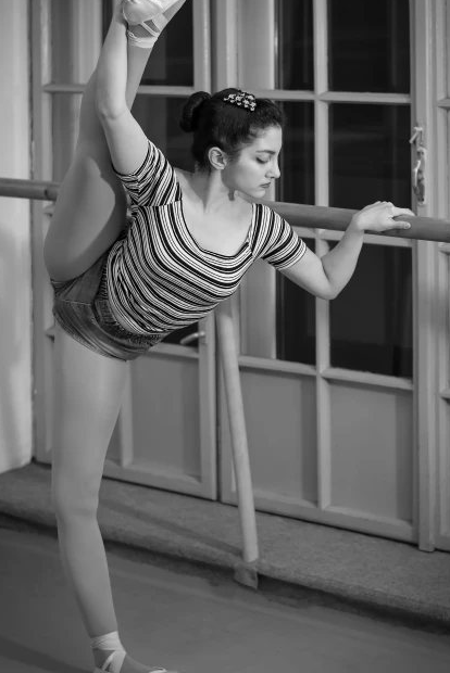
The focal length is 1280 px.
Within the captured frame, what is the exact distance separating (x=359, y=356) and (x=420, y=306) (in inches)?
11.3

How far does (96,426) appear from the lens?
2.65 metres

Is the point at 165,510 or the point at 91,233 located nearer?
the point at 91,233

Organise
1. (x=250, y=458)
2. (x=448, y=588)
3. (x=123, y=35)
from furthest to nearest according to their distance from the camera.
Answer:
(x=250, y=458) > (x=448, y=588) > (x=123, y=35)

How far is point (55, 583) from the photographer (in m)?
3.48

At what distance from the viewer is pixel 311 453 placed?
370cm

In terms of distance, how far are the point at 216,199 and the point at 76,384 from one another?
0.47 m

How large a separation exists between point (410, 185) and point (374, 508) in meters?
0.91

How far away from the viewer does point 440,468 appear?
3.44 meters

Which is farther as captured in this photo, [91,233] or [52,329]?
[52,329]

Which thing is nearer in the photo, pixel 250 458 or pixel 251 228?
pixel 251 228

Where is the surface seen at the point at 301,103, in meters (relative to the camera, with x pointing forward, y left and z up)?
(3.58, -0.21, 0.65)

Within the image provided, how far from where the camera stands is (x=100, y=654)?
111 inches

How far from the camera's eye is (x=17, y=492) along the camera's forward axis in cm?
397

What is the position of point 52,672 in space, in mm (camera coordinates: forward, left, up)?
(2952, 394, -768)

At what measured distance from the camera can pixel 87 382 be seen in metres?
2.62

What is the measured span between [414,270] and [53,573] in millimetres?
1289

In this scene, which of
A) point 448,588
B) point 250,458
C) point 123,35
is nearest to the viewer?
point 123,35

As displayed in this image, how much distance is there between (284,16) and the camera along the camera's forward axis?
11.8 feet

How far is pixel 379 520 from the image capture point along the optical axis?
3568 mm

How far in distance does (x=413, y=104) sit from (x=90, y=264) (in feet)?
3.78

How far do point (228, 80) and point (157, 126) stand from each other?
0.33 metres

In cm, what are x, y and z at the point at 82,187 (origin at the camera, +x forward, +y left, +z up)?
(247, 28, 29)
